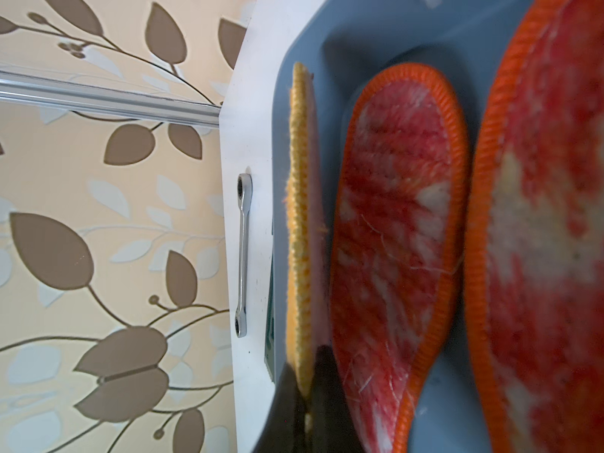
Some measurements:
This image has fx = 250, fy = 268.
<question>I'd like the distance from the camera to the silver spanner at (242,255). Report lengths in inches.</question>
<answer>13.4 in</answer>
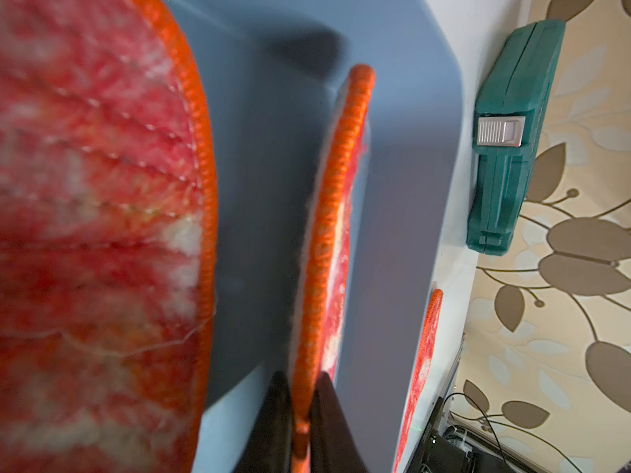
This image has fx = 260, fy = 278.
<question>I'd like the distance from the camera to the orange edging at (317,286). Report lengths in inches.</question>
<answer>3.1 in</answer>
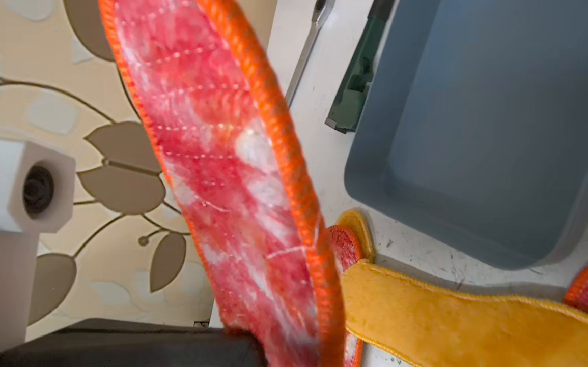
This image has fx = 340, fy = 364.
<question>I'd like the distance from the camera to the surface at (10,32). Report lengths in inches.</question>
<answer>20.9 in</answer>
